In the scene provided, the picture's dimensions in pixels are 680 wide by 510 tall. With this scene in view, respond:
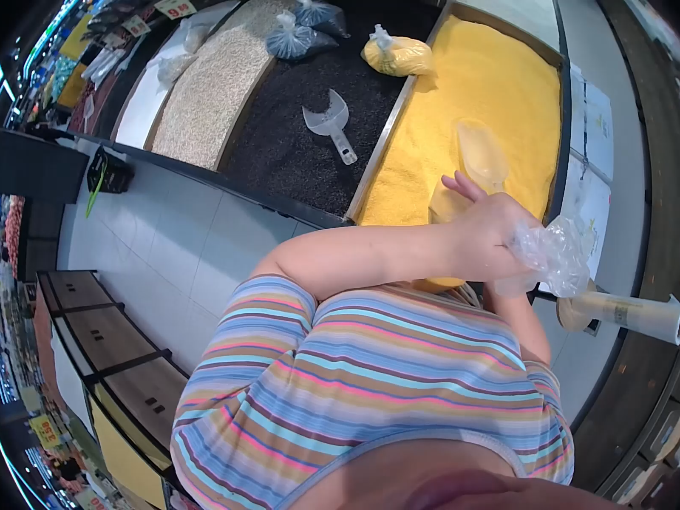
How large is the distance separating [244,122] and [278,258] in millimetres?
480

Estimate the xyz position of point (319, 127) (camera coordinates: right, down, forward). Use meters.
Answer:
(-0.044, -0.272, 0.510)

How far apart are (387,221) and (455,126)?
27.1 cm

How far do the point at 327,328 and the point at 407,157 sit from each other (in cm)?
41.2

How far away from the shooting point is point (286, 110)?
0.568 metres

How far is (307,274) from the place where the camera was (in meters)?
0.273

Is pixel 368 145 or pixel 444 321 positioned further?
pixel 368 145

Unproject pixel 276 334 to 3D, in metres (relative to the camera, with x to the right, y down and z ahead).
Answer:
(-0.056, 0.070, 0.219)

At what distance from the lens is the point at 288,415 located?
14.9 centimetres

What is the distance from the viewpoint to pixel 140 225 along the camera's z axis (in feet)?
5.575

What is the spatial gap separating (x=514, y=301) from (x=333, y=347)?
0.242 metres

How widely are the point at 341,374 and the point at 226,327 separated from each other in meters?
0.117

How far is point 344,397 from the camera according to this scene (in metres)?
0.163

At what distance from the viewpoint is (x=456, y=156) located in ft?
1.627

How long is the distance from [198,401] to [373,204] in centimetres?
46.5

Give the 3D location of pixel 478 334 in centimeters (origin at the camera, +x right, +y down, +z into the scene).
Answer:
(14.0, 8.0, 22.9)

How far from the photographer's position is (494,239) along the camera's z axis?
0.172 metres

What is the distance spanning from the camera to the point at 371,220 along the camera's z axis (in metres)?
0.538

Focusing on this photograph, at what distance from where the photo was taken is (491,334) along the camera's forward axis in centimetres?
23.3
